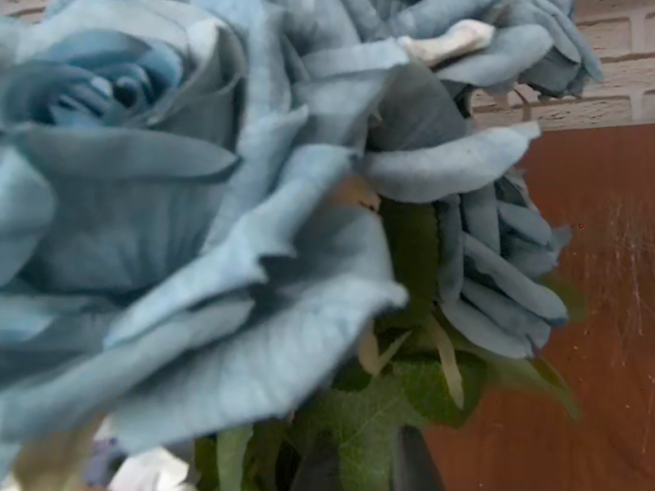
Question: Report the depth value at the spot at (25, 166).
Answer: about 64 millimetres

Question: Of the spot at (249, 70) and the spot at (610, 51), which lies nearer to the camera?
Answer: the spot at (249, 70)

Question: Taking depth into account, what's the distance between the spot at (253, 38) and the spot at (431, 3)?
Answer: about 48 millimetres

Question: Tell me if the spot at (431, 3) is nearer to the camera than 240 millimetres. Yes or no?
Answer: yes

